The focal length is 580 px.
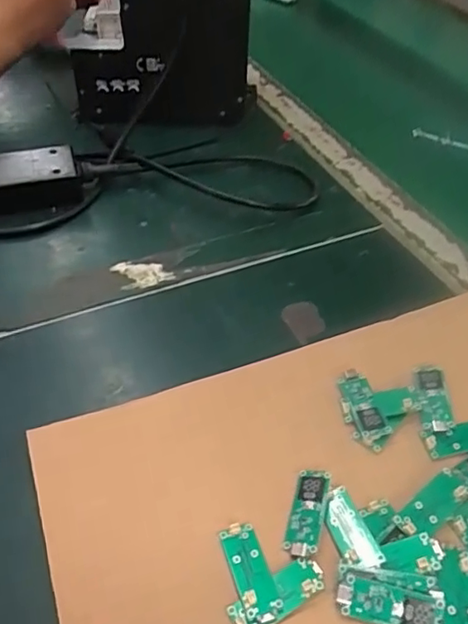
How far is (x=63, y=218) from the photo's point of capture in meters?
0.51

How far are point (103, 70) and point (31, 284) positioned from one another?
0.28 metres

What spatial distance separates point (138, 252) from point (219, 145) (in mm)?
194

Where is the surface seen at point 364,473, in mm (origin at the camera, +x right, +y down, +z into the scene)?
(77, 96, 344)

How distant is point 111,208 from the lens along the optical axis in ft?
1.72

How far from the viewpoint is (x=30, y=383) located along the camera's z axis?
416 millimetres

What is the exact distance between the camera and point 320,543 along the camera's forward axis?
309 mm

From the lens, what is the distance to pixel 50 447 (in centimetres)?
35.4

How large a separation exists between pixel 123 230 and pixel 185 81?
0.20m

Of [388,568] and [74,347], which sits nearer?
[388,568]

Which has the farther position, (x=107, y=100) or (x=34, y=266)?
(x=107, y=100)

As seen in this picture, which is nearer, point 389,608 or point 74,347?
point 389,608

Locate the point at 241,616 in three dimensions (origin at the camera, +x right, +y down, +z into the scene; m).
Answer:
(0.004, 0.150, 0.283)

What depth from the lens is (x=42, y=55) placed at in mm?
672

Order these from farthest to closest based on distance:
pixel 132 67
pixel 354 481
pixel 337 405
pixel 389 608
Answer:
pixel 132 67, pixel 337 405, pixel 354 481, pixel 389 608

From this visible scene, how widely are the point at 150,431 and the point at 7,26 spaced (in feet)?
1.50

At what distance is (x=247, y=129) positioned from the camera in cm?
62.6

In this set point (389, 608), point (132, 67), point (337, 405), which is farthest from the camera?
point (132, 67)

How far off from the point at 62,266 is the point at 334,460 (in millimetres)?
264

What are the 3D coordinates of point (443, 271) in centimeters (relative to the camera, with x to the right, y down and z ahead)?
(17.2, -3.3, 47.8)

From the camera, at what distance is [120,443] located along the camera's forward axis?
0.36 meters

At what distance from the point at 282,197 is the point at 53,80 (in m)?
0.34

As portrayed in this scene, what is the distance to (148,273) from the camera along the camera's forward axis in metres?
0.47
